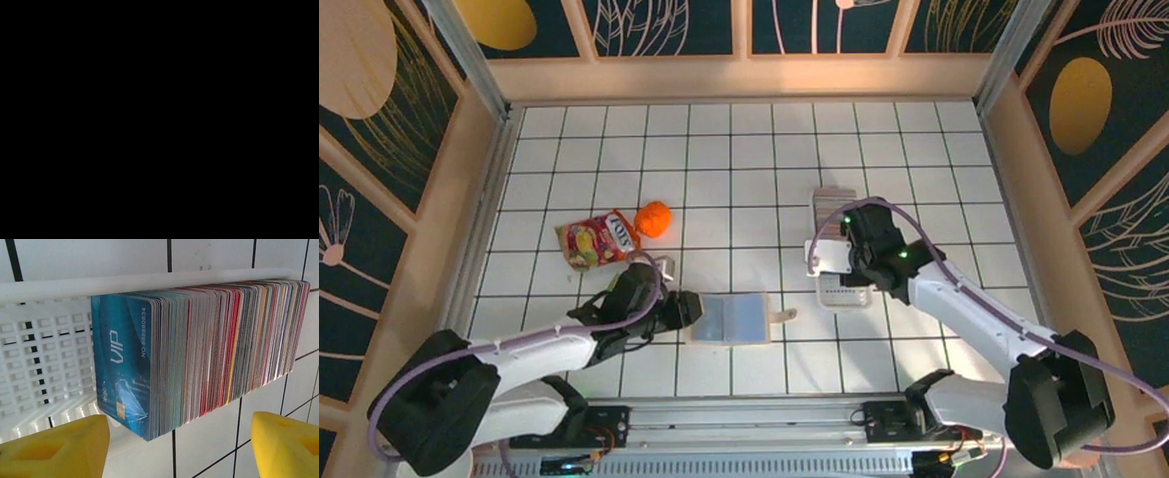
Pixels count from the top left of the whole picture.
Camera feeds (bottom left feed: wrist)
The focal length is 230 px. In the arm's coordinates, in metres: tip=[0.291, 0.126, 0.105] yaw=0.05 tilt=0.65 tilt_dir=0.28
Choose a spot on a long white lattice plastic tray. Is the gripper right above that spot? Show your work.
Long white lattice plastic tray: at (39, 343)
Spot straight below the gripper: (120, 374)
Error right in the image ≈ -0.035 m
Error up in the image ≈ 0.019 m
Image right, in the arm's axes = (cos(yaw), sin(yaw)) = (cos(0.05), sin(0.05)) = (0.999, 0.050)
Image up, in the arm's axes = (-sin(yaw), cos(yaw)) = (-0.050, 0.999)
Move = error right · image right + error up · image up = -0.035 · (0.999, 0.050) + 0.019 · (-0.050, 0.999) = (-0.036, 0.017) m
Goal = tip + move = (0.291, 0.126) + (-0.036, 0.017) = (0.255, 0.143) m
Length of the move = √((-0.036)² + 0.017²) = 0.040 m
Lined up (within 0.02 m)? 0.040 ≥ 0.02, so no
